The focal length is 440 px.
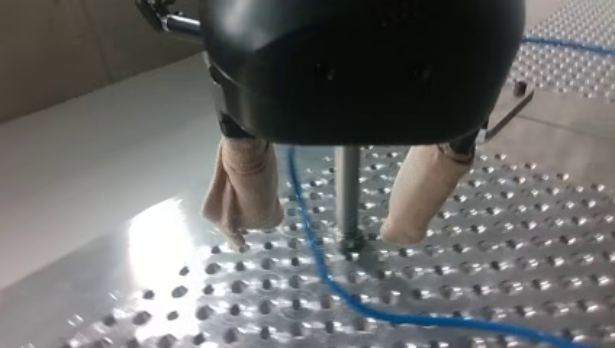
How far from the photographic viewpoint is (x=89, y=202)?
1.451 meters

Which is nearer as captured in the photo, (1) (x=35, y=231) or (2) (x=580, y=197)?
(2) (x=580, y=197)

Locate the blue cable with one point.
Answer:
(308, 232)

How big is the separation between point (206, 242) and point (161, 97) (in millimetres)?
2078

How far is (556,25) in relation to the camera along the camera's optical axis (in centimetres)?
54.3

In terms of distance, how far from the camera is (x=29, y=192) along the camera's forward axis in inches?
59.85

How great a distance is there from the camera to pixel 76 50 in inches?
85.26

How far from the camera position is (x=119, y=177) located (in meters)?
1.566

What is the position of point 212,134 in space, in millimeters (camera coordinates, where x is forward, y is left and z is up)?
(1809, 411, 221)

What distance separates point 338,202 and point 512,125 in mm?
188

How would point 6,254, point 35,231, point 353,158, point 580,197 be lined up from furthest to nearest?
point 35,231, point 6,254, point 580,197, point 353,158

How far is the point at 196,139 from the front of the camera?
1.776 metres

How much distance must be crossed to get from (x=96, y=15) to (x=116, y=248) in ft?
7.707

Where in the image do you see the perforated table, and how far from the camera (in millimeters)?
(508, 239), 234 millimeters

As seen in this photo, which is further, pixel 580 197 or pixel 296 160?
pixel 296 160

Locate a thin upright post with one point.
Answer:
(348, 192)

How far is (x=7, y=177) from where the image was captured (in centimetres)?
160.8

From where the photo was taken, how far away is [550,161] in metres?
0.294

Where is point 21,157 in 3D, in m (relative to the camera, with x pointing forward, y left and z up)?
(1.728, 1.140, 0.119)

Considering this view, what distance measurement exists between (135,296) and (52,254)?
122.4 centimetres
